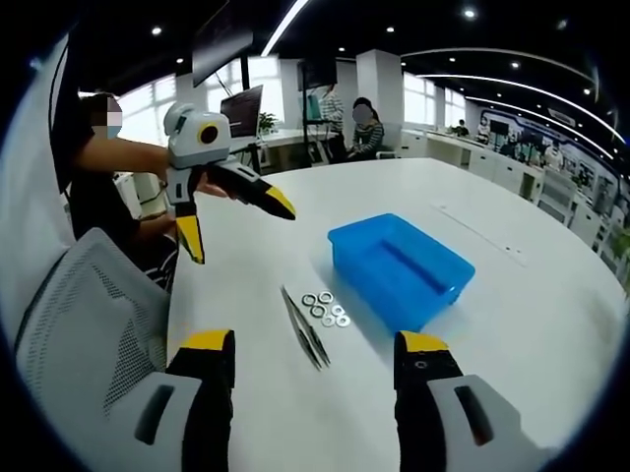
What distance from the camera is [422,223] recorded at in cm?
39.1

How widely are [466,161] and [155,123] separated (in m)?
6.086

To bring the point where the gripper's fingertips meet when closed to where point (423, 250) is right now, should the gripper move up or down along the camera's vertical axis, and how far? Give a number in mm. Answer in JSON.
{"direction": "up", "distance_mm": 47}

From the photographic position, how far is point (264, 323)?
221 millimetres

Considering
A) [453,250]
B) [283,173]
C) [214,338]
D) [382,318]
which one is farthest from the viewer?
[283,173]

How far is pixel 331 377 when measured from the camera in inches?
6.46

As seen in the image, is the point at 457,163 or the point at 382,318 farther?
the point at 457,163

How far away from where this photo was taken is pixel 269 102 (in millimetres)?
3456

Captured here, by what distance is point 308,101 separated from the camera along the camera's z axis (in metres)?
1.630

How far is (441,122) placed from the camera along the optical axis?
4448mm

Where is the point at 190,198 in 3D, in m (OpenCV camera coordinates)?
(-0.137, -0.046, 0.194)

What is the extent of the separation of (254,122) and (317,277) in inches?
28.38

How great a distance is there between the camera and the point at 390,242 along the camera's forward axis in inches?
12.82

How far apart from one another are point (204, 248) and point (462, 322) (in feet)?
1.404

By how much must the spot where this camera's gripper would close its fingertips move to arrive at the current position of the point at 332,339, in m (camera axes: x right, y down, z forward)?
(0.013, 0.043, 0.075)

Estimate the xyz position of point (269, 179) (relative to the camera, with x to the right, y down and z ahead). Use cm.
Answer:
(-16.1, -20.8, 68.0)

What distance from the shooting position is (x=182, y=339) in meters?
0.191

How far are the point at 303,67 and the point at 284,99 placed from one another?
2456mm

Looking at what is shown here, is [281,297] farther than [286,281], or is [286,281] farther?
[286,281]

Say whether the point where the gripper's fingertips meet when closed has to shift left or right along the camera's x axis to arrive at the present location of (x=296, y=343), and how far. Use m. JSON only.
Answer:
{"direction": "left", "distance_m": 0.024}

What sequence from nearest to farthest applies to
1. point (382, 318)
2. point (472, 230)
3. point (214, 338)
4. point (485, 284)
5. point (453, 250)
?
point (214, 338), point (382, 318), point (485, 284), point (453, 250), point (472, 230)

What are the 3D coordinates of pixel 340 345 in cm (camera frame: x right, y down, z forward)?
(2.5, 10.9, 19.3)

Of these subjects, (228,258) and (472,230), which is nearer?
(228,258)

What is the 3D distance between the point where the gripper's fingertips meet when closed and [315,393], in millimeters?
81

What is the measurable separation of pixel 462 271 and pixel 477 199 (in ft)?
1.585

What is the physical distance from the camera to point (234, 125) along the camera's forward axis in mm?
786

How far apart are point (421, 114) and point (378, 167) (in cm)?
513.4
